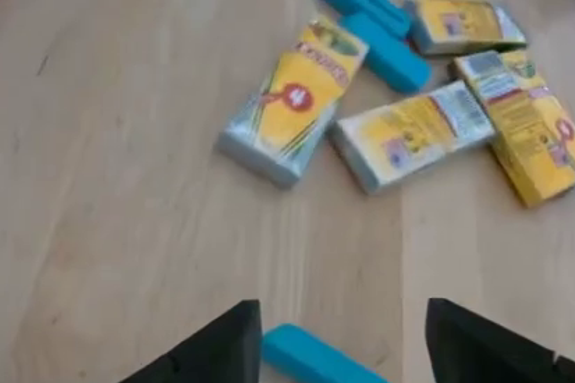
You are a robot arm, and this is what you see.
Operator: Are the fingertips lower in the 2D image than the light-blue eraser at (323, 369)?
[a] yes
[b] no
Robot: b
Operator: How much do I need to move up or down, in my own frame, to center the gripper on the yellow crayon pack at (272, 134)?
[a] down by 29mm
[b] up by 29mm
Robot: b
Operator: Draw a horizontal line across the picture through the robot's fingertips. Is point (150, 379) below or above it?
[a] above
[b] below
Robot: b
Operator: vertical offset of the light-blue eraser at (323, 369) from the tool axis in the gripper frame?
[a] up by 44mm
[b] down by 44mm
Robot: b
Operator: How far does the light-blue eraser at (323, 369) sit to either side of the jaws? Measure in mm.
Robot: left by 2mm
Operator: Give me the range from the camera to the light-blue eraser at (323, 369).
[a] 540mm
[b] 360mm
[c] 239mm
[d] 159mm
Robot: d
